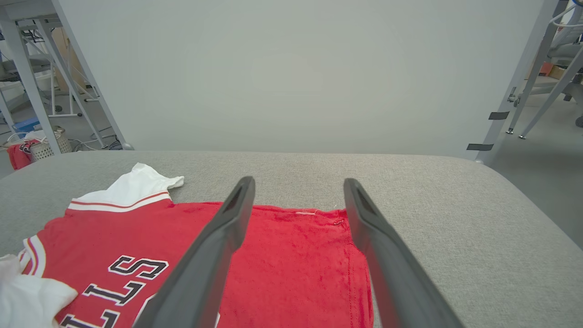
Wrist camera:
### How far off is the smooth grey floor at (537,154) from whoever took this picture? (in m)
1.213

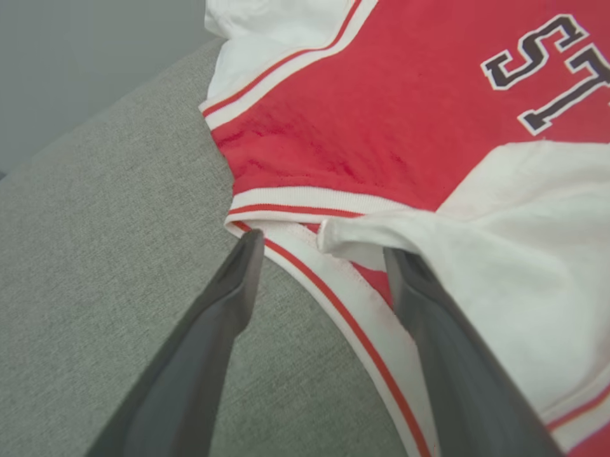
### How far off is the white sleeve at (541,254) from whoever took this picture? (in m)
0.116

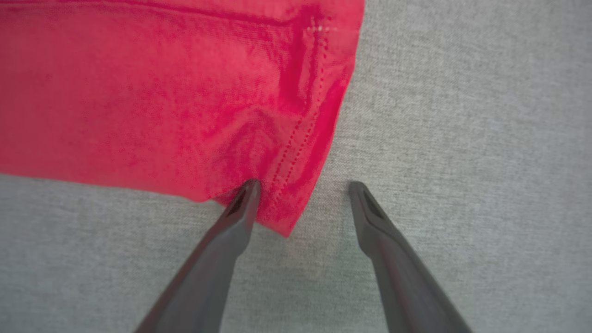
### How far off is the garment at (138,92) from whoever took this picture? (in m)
0.095

